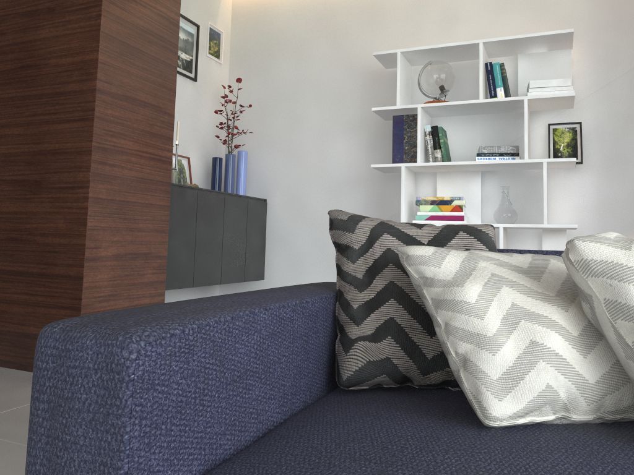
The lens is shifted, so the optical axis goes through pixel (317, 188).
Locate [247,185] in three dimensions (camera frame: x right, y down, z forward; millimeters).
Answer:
(-521, -26, 4088)

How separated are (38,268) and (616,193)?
305cm

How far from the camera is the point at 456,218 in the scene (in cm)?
319

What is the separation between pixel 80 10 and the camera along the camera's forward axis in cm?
255

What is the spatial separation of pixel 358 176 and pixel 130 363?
3157 millimetres

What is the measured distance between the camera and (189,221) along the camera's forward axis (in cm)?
313

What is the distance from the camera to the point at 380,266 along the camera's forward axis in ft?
3.92

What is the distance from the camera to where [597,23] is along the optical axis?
3236 mm

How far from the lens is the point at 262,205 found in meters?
3.91

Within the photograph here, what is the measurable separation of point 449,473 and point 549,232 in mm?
2778

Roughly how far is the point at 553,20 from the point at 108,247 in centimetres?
285

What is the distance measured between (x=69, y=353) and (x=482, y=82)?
2910mm

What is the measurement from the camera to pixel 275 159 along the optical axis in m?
4.01

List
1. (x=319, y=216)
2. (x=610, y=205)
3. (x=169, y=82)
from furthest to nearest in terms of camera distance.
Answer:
(x=319, y=216)
(x=610, y=205)
(x=169, y=82)

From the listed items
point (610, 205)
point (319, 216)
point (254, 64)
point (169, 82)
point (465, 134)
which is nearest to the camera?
point (169, 82)

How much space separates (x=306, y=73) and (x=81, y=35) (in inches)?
70.0

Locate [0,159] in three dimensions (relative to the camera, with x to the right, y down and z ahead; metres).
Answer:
(-1.54, -0.14, 2.66)

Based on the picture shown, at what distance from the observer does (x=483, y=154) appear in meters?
3.18

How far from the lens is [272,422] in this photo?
939 mm

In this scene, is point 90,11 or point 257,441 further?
point 90,11

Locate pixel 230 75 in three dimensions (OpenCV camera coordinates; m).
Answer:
(-0.68, -0.88, 4.25)

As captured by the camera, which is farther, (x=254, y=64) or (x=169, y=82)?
(x=254, y=64)

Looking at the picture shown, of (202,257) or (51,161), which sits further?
(202,257)
